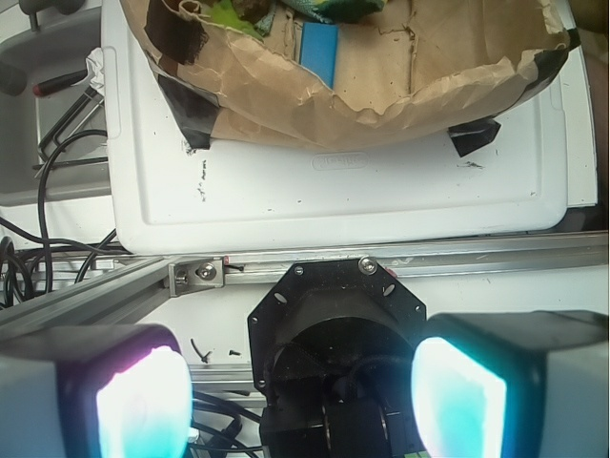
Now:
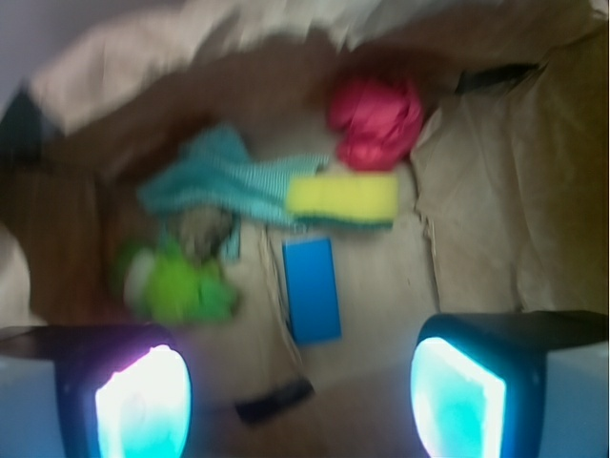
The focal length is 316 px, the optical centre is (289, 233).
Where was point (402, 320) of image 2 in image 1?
[380, 109]
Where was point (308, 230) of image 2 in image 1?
[322, 21]
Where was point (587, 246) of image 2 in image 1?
[519, 42]
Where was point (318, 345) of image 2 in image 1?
hidden
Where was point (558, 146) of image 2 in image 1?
out of view
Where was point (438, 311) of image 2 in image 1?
[409, 109]
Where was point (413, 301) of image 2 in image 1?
[391, 97]
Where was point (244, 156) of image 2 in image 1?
out of view
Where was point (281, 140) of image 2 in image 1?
out of view
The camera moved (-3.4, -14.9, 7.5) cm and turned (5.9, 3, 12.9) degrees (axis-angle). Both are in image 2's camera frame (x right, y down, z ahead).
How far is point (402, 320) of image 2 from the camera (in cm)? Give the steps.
Same point in image 1: (380, 109)
Lens distortion: small
Corrected for the turn = (380, 109) rotated by (-5.9, -3, -12.9) degrees = (335, 132)
Shift in y = 132 - 320 = -188 px
Pixels from centre = 132 - 233 = -101 px
Depth = (focal length * move down - pixels from centre * move ahead) / shift = (316 * (-14.9) - (-101) * 7.5) / (-188) = (-4708.4 - (-757.5)) / (-188) = -3950.9 / (-188) = 21.0 cm
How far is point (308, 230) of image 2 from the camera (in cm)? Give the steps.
Same point in image 1: (322, 21)
Lens distortion: too large to triangulate
Estimated depth ~ 20.3 cm
